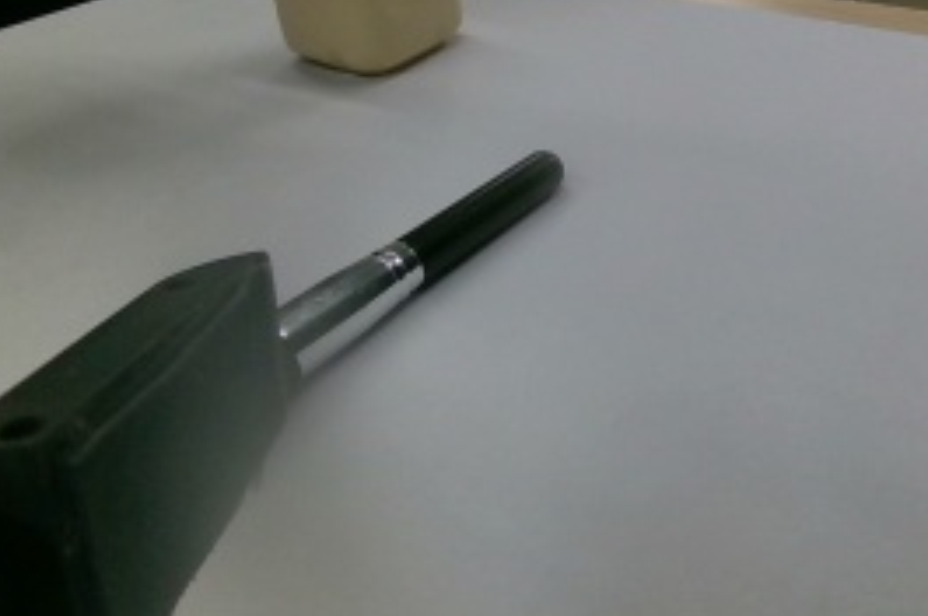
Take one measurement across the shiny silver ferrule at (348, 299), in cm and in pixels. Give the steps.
True size ~ 1.9 cm
Edge pixels: (332, 278), (370, 328)
Apparent size = sqrt((370 - 332)**2 + (328 - 278)**2) = 63 px
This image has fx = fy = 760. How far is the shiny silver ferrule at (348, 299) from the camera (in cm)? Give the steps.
Depth = focal length * true size / apparent size = 760 * 1.9 / 63 = 22.9 cm
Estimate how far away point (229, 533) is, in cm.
18.0
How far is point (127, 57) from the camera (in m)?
0.447
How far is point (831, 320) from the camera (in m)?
0.231
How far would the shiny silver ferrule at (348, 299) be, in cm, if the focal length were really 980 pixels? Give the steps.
Depth = focal length * true size / apparent size = 980 * 1.9 / 63 = 29.6 cm
